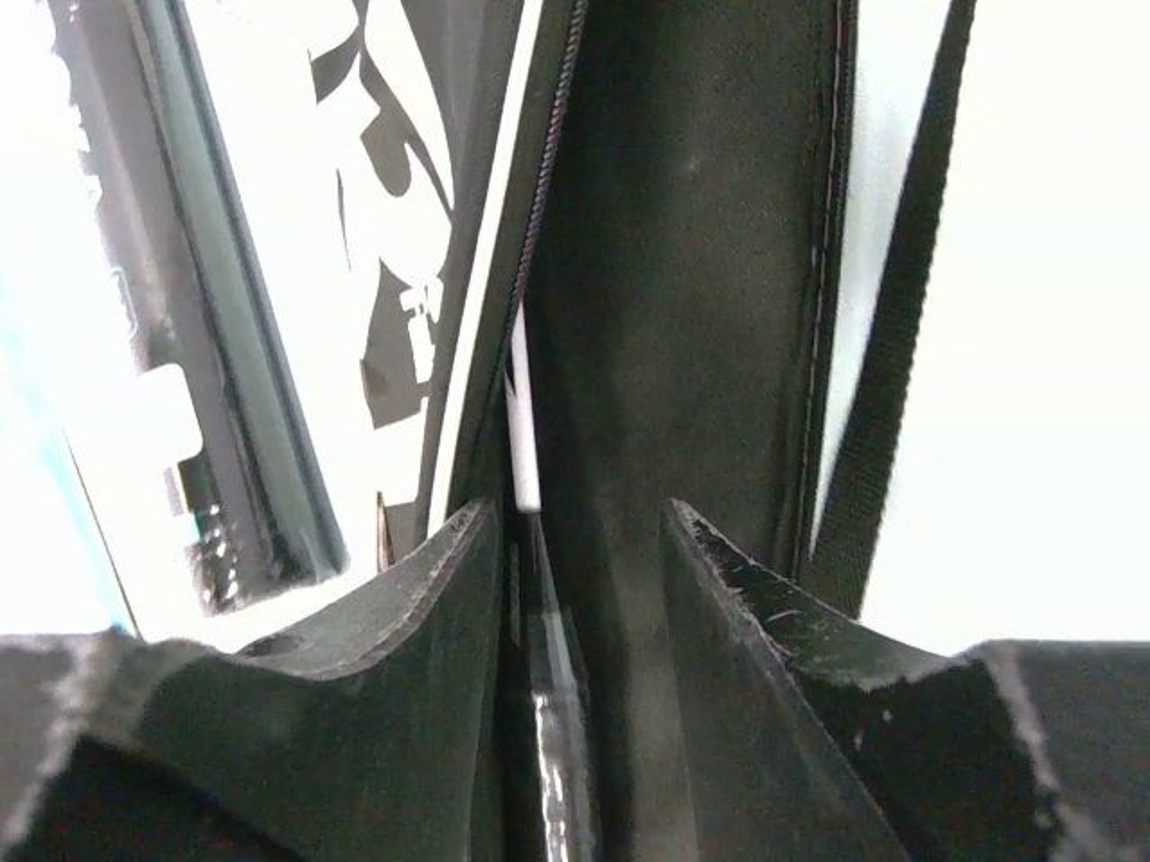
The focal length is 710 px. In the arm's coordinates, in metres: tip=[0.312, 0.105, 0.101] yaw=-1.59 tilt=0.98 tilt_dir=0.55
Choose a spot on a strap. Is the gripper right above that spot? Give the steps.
Strap: at (836, 573)
Spot straight below the gripper: (735, 471)
Offset right in the image ≈ 0.028 m
Offset up in the image ≈ -0.027 m
Image right, in the arm's axes = (cos(yaw), sin(yaw)) = (cos(-1.59), sin(-1.59)) = (-0.019, -1.000)
Image up, in the arm's axes = (-sin(yaw), cos(yaw)) = (1.000, -0.019)
Move = offset right * image right + offset up * image up = 0.028 * (-0.019, -1.000) + (-0.027) * (1.000, -0.019) = (-0.028, -0.027) m
Goal = tip + move = (0.312, 0.105) + (-0.028, -0.027) = (0.284, 0.078) m
Length of the move = sqrt((-0.028)^2 + (-0.027)^2) = 0.039 m
Lined up (within 0.02 m)? 0.039 >= 0.02, so no
